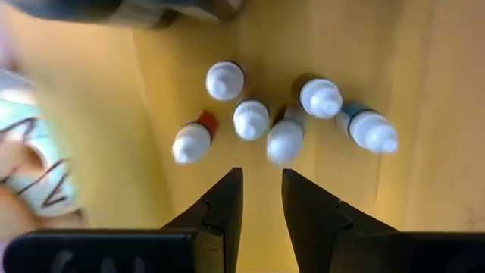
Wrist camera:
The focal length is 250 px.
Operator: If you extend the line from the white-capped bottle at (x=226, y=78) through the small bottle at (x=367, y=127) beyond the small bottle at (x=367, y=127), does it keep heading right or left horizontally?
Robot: Right.
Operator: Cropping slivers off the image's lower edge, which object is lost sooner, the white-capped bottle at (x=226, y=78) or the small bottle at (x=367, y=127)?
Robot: The small bottle.
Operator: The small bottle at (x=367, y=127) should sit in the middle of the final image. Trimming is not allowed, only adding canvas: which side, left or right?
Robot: Right.
